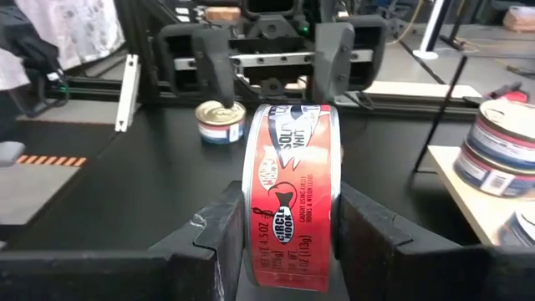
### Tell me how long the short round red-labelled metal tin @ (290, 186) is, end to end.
0.070 m

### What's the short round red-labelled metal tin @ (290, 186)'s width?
0.032 m

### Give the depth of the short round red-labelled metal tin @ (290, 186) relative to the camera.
0.092 m

